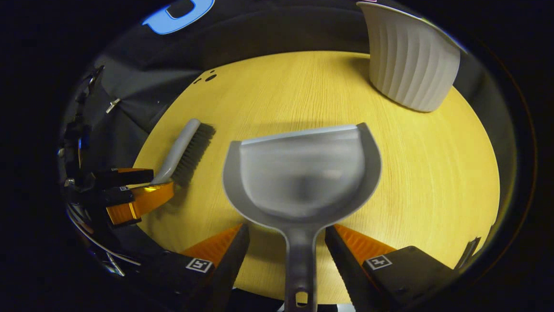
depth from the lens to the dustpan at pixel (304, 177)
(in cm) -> 17.4 cm.
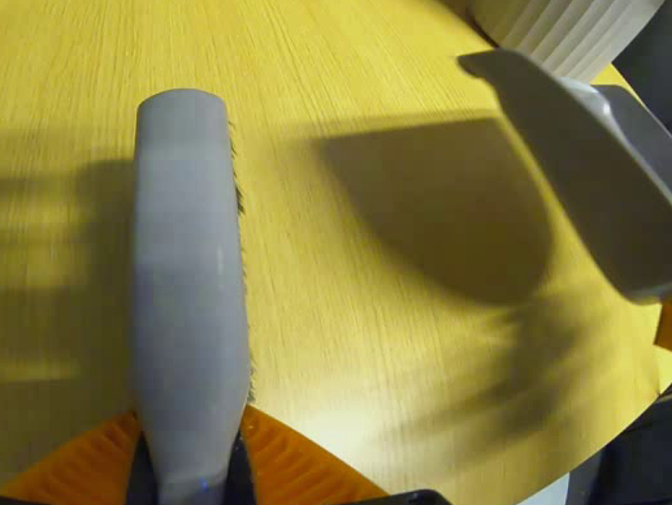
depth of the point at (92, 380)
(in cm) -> 15.3 cm.
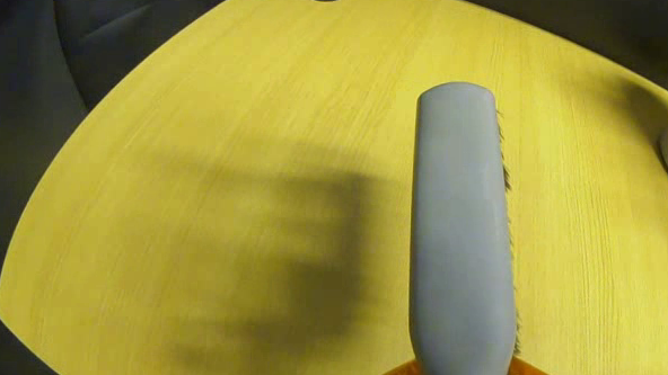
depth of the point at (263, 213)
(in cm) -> 29.3 cm.
